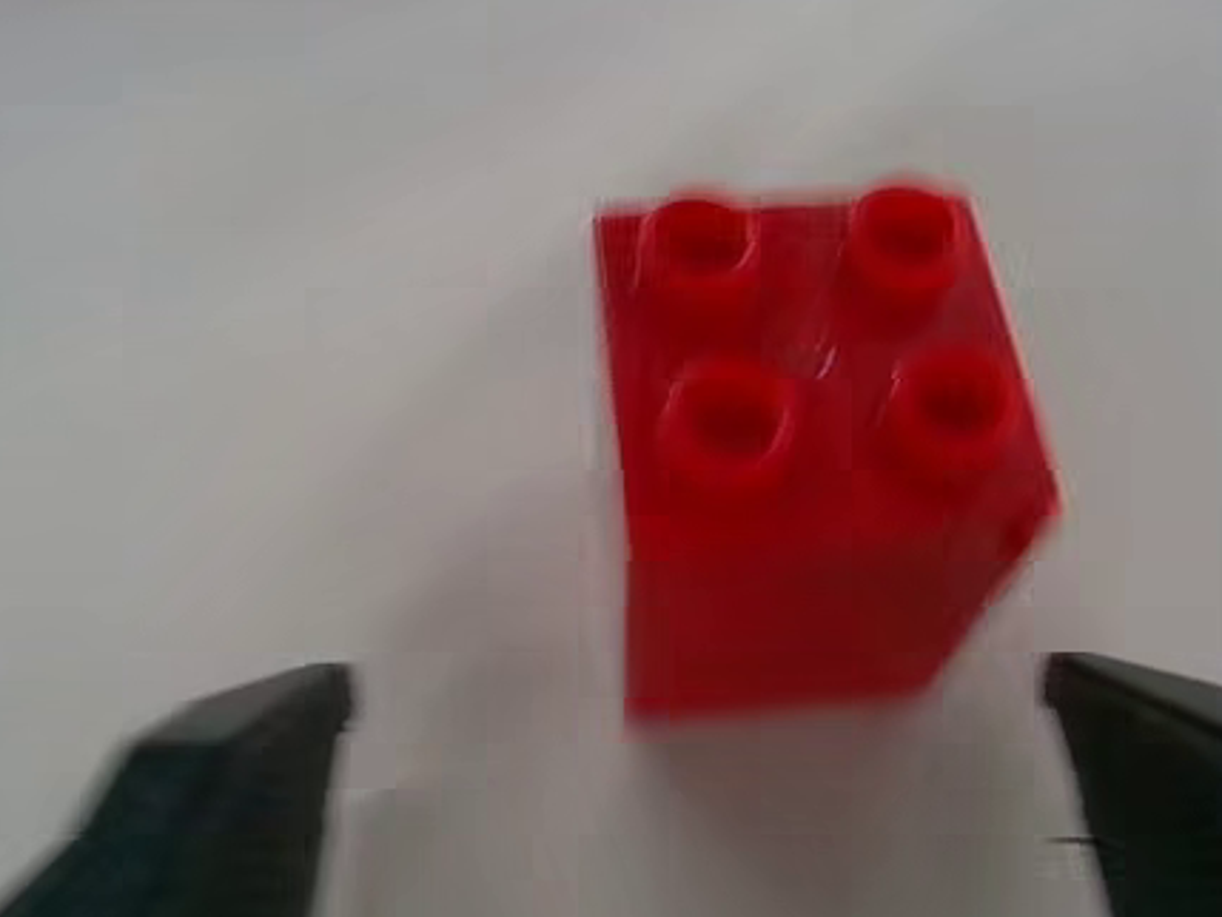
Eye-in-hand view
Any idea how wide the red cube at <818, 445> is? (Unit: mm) around 32 mm
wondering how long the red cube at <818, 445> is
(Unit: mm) around 48 mm
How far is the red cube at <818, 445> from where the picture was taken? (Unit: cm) around 8.9 cm
